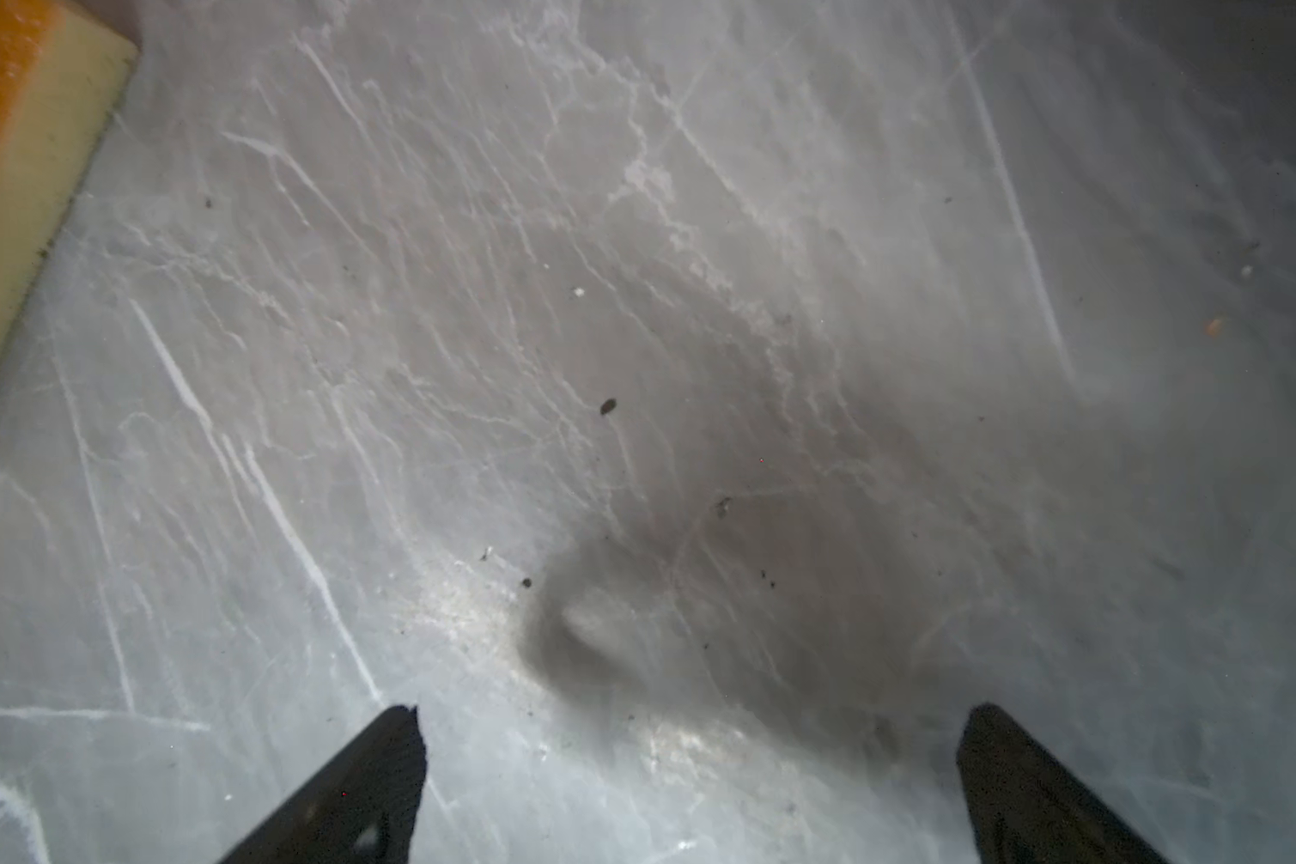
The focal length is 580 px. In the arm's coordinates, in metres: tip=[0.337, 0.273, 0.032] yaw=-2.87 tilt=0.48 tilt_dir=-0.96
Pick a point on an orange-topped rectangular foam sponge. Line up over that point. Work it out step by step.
Orange-topped rectangular foam sponge: pixel (11, 152)
Where the gripper would land: (708, 683)
Offset right in the picture ~ -0.139 m
Offset up in the picture ~ 0.099 m
Picture right, in the arm's axes = (cos(yaw), sin(yaw)) = (cos(-2.87), sin(-2.87)) = (-0.963, -0.268)
Picture up, in the arm's axes = (-sin(yaw), cos(yaw)) = (0.268, -0.963)
Move = offset right * picture right + offset up * picture up = -0.139 * (-0.963, -0.268) + 0.099 * (0.268, -0.963) = (0.160, -0.058) m
Goal = tip + move = (0.337, 0.273) + (0.160, -0.058) = (0.497, 0.215) m
Distance to move = sqrt(0.160**2 + (-0.058)**2) = 0.170 m
Lined up already (within 0.02 m)? 0.170 >= 0.02, so no
